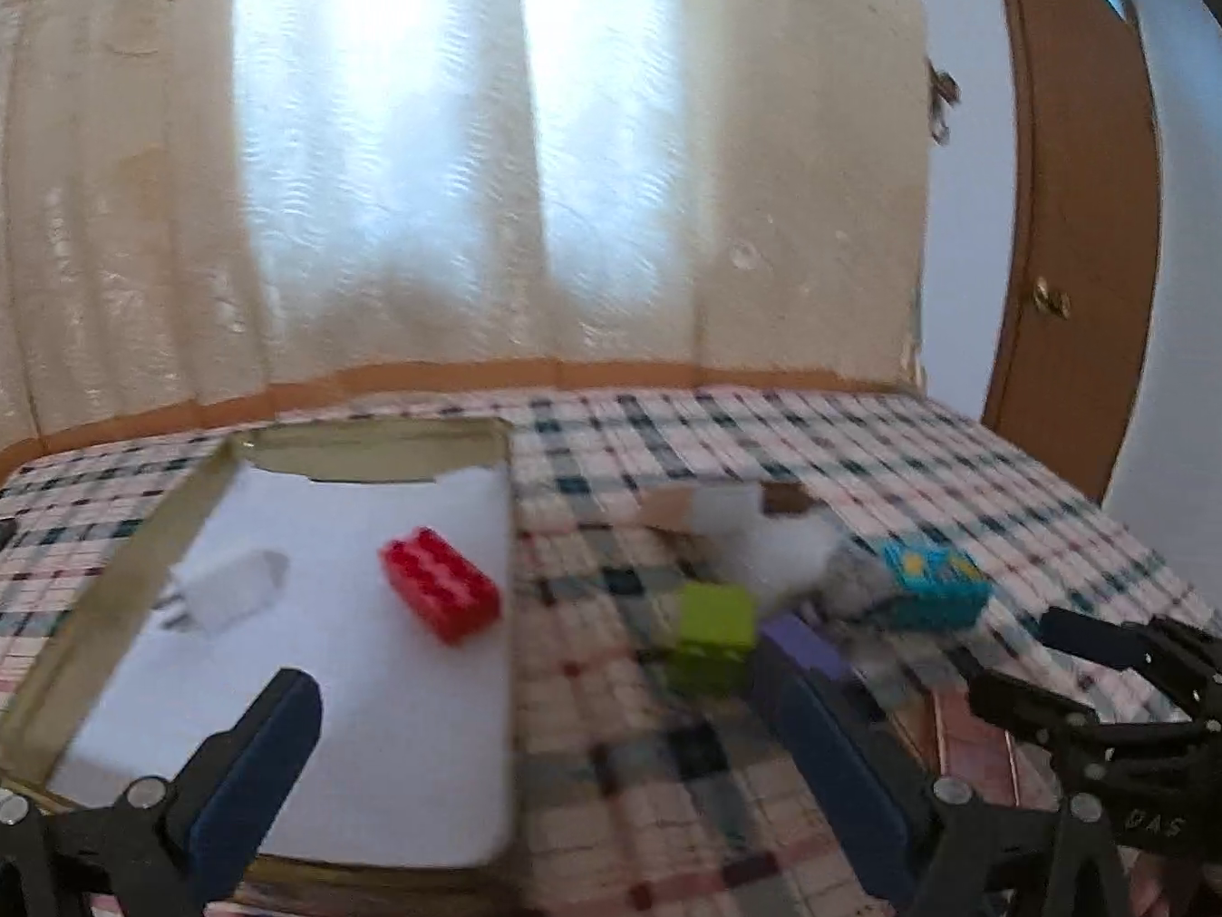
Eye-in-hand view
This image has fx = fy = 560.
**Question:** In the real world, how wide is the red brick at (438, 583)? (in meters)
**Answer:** roughly 0.036 meters

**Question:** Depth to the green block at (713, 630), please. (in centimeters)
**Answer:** roughly 21.3 centimeters

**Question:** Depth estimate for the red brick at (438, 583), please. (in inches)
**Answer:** roughly 9.7 inches

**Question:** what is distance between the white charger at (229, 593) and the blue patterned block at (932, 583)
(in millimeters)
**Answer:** roughly 351 millimeters

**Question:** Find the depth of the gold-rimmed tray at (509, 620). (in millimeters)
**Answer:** roughly 245 millimeters

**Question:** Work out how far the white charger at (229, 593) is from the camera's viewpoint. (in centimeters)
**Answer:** roughly 23.4 centimeters

